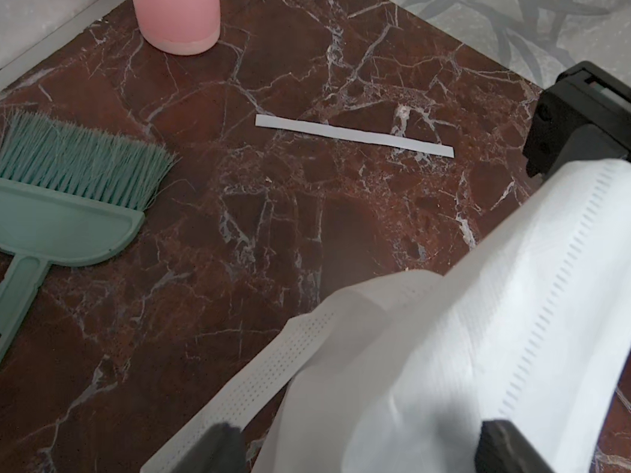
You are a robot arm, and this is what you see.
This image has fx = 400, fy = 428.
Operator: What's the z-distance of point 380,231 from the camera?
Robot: Roughly 399 mm from the viewpoint.
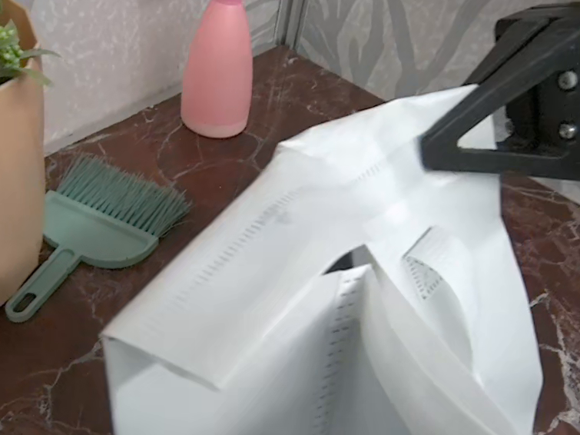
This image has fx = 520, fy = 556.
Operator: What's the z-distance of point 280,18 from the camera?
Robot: Roughly 871 mm from the viewpoint.
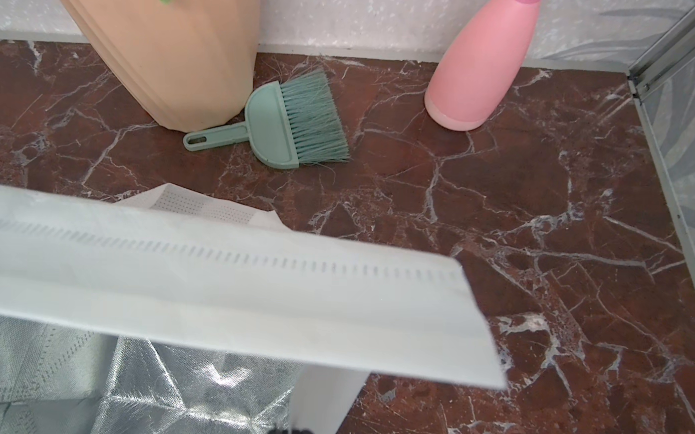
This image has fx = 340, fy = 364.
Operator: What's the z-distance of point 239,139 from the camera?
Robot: Roughly 411 mm from the viewpoint.
